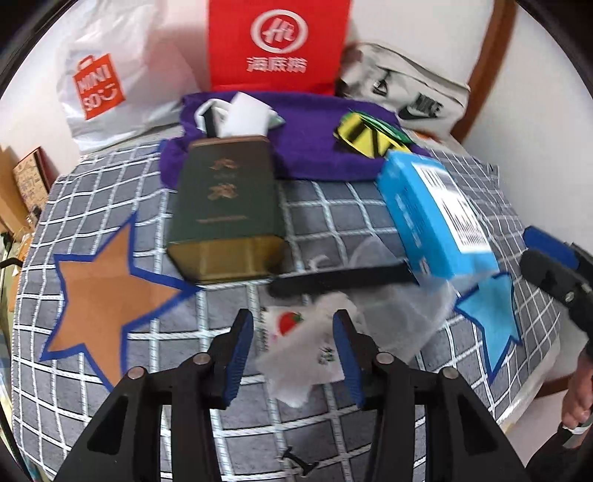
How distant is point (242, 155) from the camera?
0.172m

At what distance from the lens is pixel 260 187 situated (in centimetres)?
15.4

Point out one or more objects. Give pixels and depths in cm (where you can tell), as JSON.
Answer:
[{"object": "blue box", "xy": [437, 215], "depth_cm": 17.5}, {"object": "checked bedspread", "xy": [111, 377]}, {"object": "dark green tin", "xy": [226, 207], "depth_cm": 14.1}]

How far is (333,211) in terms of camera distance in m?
0.234

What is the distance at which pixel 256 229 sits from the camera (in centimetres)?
13.6

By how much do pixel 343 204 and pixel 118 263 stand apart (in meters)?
0.241

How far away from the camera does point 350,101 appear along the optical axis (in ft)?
1.118

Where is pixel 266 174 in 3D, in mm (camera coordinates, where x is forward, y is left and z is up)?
(163, 20, 63)

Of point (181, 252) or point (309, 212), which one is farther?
point (309, 212)

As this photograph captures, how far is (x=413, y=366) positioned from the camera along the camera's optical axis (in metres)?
0.159

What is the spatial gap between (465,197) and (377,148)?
0.555 ft

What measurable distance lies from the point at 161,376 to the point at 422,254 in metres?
0.216

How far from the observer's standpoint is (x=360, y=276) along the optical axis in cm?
19.0

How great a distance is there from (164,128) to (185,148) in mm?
167

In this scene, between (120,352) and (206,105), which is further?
(206,105)

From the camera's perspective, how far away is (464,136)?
20.24 inches

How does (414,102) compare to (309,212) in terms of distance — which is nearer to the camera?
(309,212)

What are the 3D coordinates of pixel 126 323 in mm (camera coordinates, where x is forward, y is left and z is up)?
(147, 139, -54)
